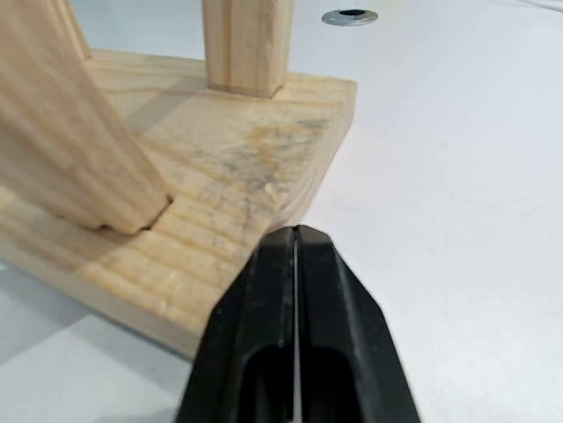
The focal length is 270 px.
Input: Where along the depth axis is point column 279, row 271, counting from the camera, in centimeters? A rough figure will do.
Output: 7cm
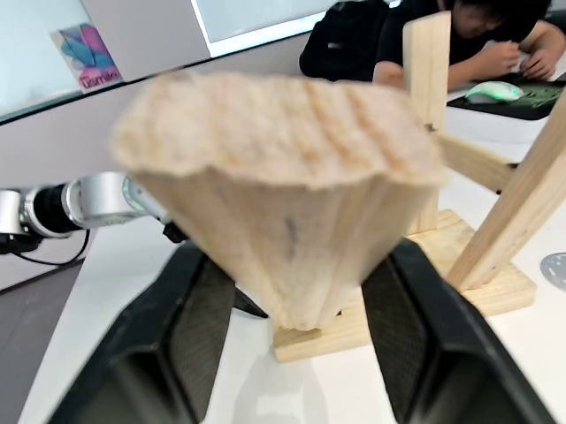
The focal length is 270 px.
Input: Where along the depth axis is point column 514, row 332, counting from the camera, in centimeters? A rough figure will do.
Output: 23cm
